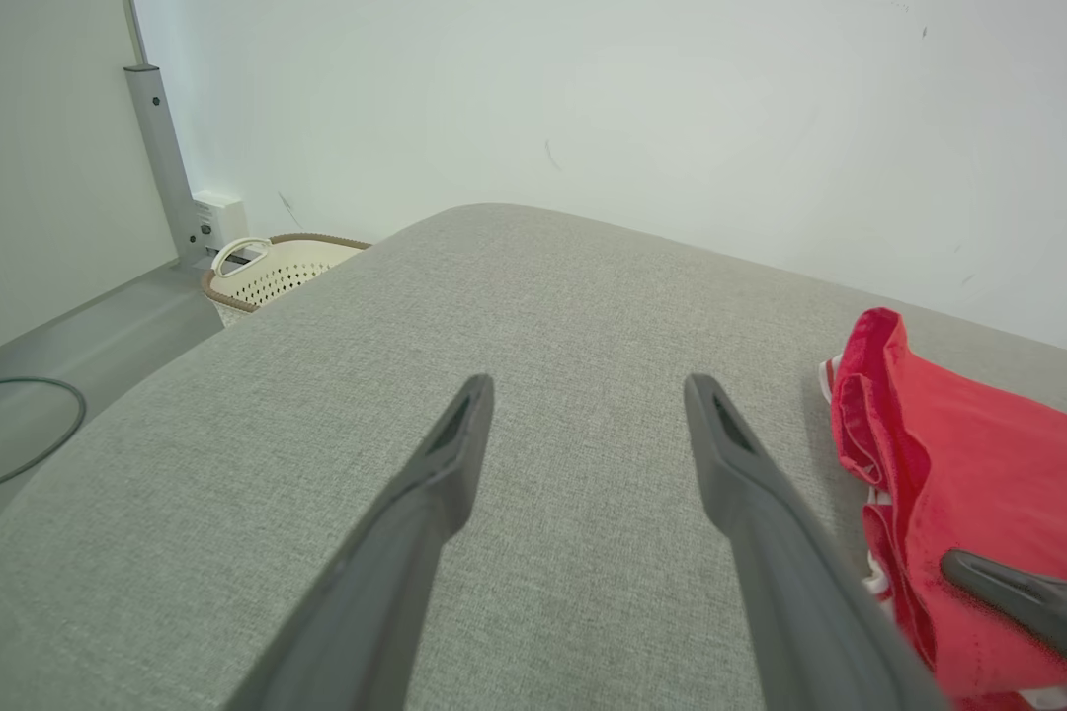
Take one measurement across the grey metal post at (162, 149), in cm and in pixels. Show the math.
Physical size ≈ 30.2 cm
Endpoints: (140, 64), (192, 263)
Size in pixels = √((192 − 140)² + (263 − 64)²) = 206 px
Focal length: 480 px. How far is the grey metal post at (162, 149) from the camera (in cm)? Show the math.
Distance from the camera = focal length × physical size ÷ size in pixels = 480 × 30.2 ÷ 206 = 70.4 cm
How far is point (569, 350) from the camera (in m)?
0.286
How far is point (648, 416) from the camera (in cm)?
24.9
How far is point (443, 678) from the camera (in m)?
0.155
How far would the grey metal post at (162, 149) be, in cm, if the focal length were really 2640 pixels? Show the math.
Distance from the camera = focal length × physical size ÷ size in pixels = 2640 × 30.2 ÷ 206 = 387.0 cm
